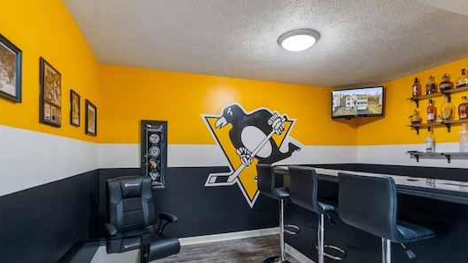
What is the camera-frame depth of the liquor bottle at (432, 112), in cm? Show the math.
Edge pixels: (431, 98), (431, 123)
Physical size parallel to the image plane: about 35.9 cm
Apparent size = 123 - 98 = 25 px
Focal length: about 230 px
Distance from the camera = focal length * physical size / apparent size = 230 * 35.9 / 25 = 330.3 cm
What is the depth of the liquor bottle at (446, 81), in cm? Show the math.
Edge pixels: (445, 73), (445, 91)
Physical size parallel to the image plane: about 24.6 cm
Apparent size = 91 - 73 = 18 px
Distance from the camera = focal length * physical size / apparent size = 230 * 24.6 / 18 = 314.3 cm
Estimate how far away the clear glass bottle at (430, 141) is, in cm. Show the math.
Edge pixels: (430, 127), (430, 152)
Physical size parallel to the image plane: about 37.0 cm
Apparent size = 152 - 127 = 25 px
Distance from the camera = focal length * physical size / apparent size = 230 * 37.0 / 25 = 340.4 cm
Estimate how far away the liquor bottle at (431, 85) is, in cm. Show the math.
Edge pixels: (430, 75), (431, 94)
Physical size parallel to the image plane: about 27.9 cm
Apparent size = sqrt((431 - 430)^2 + (94 - 75)^2) = 19 px
Distance from the camera = focal length * physical size / apparent size = 230 * 27.9 / 19 = 337.7 cm
